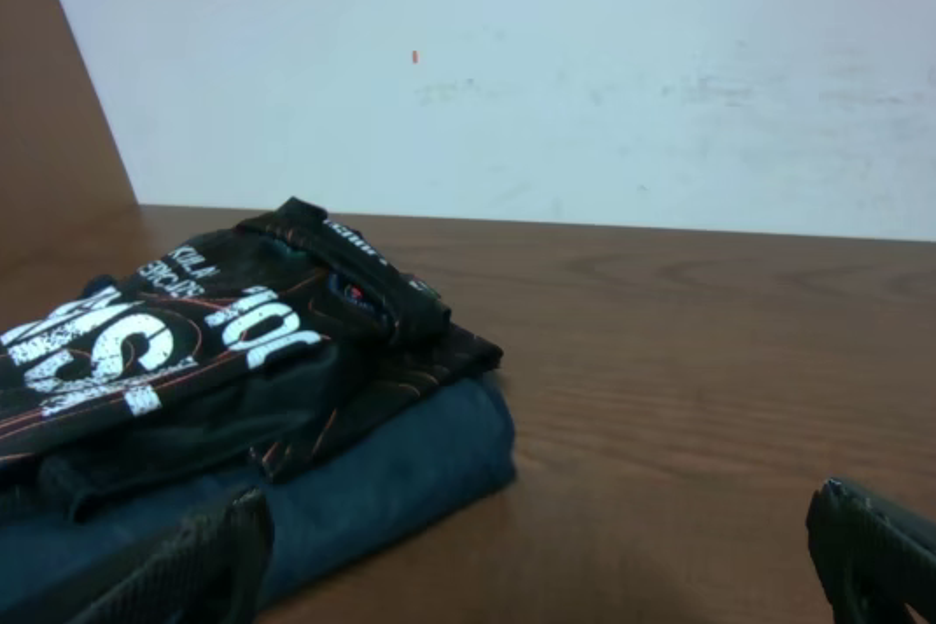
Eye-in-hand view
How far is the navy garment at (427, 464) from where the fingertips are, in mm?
187
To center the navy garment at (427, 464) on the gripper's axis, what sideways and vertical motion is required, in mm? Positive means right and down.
[-54, 112]
